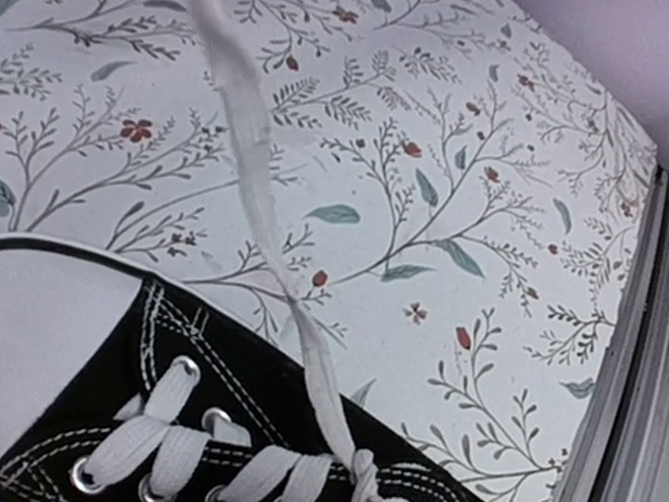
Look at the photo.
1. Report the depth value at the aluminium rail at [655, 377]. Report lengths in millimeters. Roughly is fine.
About 278 millimeters.
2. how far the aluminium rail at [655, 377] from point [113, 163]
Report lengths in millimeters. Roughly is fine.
About 315 millimeters.
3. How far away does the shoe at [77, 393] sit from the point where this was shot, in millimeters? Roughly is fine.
About 117 millimeters.
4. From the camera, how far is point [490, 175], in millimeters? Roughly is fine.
About 302 millimeters.
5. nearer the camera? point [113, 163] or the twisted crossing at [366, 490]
The twisted crossing at [366, 490].
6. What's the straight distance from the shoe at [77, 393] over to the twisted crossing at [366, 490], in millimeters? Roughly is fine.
About 75 millimeters.
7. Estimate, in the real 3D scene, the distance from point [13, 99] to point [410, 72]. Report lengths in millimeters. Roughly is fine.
About 231 millimeters.
